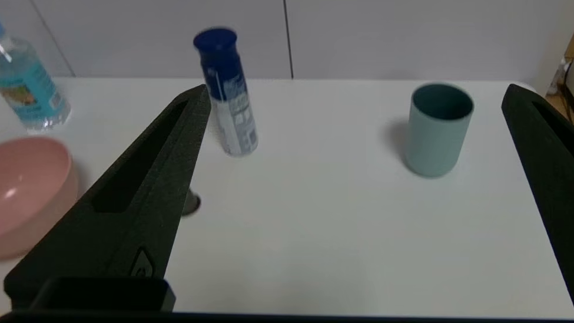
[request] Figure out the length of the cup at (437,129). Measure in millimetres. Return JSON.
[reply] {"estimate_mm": 118}
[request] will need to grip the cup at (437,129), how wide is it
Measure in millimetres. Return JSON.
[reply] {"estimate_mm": 65}
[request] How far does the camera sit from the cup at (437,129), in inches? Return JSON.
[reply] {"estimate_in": 16.6}
